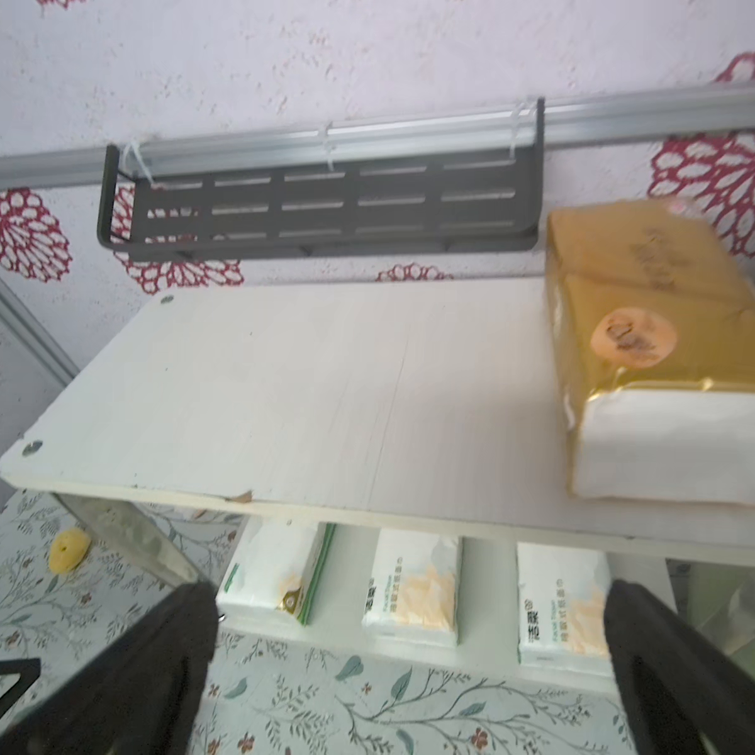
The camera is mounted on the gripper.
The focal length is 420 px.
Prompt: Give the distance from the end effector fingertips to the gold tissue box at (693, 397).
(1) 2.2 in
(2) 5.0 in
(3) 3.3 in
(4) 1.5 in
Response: (2) 5.0 in

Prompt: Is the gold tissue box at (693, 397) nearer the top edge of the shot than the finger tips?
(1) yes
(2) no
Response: (1) yes

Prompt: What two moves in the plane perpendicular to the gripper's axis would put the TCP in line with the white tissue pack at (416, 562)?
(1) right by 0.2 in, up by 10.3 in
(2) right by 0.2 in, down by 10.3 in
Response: (2) right by 0.2 in, down by 10.3 in

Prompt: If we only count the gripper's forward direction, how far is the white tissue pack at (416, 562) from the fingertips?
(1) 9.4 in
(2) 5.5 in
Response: (1) 9.4 in

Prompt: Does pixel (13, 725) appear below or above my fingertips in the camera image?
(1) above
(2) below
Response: (2) below

